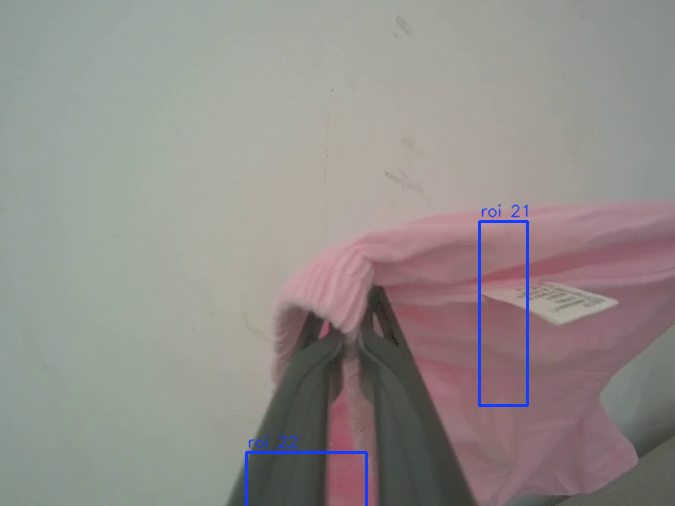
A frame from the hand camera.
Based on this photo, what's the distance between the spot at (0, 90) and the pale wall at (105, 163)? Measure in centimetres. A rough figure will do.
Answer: around 6 cm
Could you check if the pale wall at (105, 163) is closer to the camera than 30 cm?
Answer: yes
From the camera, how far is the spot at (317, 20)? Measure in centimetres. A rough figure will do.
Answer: around 21 cm
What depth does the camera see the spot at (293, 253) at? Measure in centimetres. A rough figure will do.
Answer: around 25 cm
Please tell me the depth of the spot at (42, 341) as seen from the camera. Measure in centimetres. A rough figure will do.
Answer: around 23 cm
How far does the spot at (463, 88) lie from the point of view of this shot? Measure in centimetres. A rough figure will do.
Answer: around 25 cm
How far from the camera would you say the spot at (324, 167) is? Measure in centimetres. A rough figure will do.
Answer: around 24 cm
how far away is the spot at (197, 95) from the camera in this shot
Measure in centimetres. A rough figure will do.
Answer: around 21 cm
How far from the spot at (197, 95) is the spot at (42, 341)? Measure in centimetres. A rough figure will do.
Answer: around 17 cm
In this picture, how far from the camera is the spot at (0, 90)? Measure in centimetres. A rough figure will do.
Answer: around 19 cm
